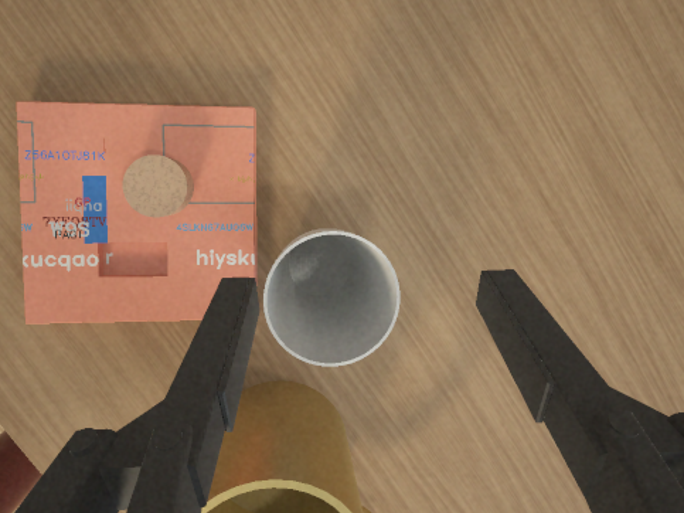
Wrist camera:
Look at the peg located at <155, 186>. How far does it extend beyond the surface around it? 0.012 meters.
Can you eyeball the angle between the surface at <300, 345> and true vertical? 3°.
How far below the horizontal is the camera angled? 79°.
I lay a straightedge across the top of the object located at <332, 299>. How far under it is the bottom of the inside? 0.069 meters.
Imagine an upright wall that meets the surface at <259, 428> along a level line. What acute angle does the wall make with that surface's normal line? 90°.
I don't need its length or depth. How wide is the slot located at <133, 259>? 0.017 meters.
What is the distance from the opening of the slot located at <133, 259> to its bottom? 0.005 meters.
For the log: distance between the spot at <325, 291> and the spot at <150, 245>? 0.091 meters.
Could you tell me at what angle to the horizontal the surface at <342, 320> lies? 84°.
